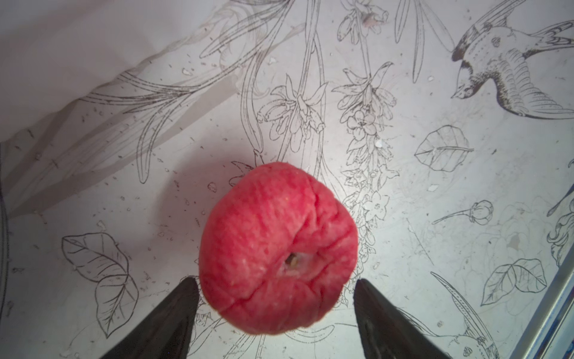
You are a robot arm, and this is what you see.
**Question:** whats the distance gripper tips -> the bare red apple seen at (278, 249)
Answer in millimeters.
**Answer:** Close to 32 millimeters.

